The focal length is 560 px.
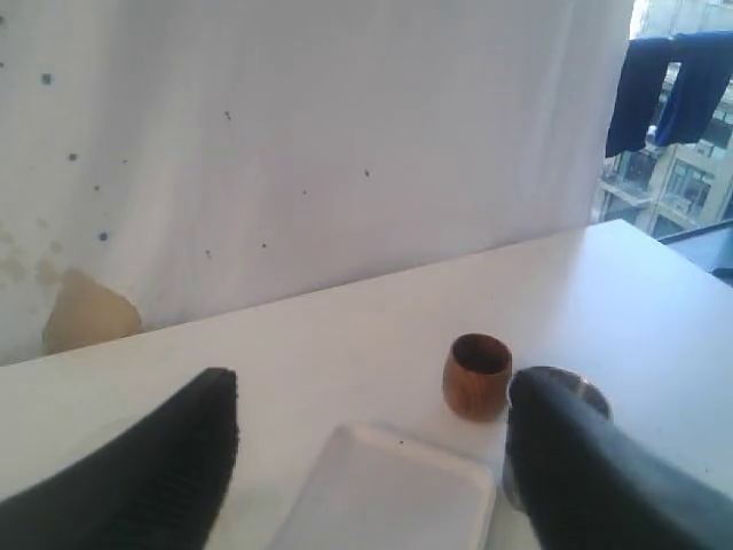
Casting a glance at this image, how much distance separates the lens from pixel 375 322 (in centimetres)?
76.2

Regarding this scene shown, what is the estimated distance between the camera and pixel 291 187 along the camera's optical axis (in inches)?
28.41

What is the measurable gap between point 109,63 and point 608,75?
0.666 metres

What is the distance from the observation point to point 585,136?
880 mm

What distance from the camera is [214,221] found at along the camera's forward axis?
2.312 ft

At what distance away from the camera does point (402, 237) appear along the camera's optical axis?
0.846m

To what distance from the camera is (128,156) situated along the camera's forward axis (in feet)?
2.039

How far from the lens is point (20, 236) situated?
0.622 m

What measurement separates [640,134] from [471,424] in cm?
127.3

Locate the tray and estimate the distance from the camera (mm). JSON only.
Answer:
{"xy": [391, 497], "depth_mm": 544}

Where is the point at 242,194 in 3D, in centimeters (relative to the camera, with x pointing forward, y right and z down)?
(70.0, -15.2, -6.9)

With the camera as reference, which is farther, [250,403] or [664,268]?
[664,268]

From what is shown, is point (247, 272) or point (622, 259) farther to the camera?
point (622, 259)

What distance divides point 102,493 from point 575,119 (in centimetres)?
88.5

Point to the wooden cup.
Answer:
[478,374]

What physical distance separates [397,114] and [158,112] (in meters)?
0.290

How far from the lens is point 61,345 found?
0.713 metres

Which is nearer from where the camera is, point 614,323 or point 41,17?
point 41,17

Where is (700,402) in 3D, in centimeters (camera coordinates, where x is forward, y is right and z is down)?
(66.2, 39.0, 17.8)
